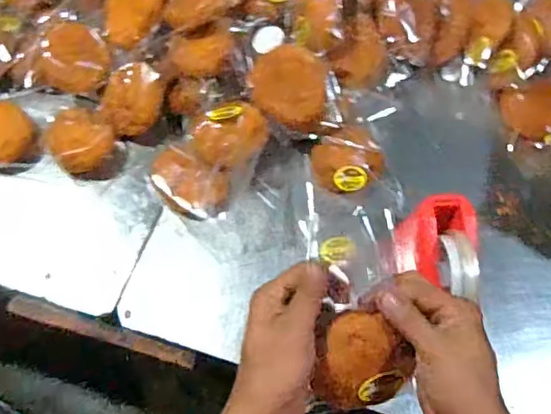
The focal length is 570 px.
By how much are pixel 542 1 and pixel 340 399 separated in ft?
2.206

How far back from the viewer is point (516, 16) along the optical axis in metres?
0.794

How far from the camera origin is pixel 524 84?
77.8 centimetres

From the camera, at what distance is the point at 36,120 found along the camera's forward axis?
30.71 inches

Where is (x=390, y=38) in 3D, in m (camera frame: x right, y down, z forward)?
(0.157, -0.230, 0.783)

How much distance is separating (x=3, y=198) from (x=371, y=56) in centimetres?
52.6

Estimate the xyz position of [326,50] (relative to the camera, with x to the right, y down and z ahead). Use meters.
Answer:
(0.068, -0.207, 0.757)

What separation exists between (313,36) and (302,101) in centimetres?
9.9

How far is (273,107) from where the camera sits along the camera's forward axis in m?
0.719

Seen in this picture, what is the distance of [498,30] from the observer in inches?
31.20

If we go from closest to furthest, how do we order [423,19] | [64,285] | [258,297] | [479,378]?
[479,378] → [258,297] → [64,285] → [423,19]

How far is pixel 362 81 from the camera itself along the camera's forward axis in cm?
77.7

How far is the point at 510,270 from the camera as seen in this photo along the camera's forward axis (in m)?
0.722

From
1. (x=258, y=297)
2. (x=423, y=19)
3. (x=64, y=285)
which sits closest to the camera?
(x=258, y=297)

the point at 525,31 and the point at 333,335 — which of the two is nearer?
the point at 333,335

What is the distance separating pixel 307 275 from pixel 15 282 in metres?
0.463

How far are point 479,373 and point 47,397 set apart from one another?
1.283 meters

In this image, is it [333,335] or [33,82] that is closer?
[333,335]

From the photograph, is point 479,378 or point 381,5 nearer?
point 479,378

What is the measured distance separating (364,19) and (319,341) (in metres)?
0.501

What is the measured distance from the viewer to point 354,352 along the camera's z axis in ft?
1.409

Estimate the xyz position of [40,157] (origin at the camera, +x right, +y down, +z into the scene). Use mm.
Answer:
(-315, -66, 766)

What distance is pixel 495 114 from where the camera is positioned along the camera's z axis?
0.796m
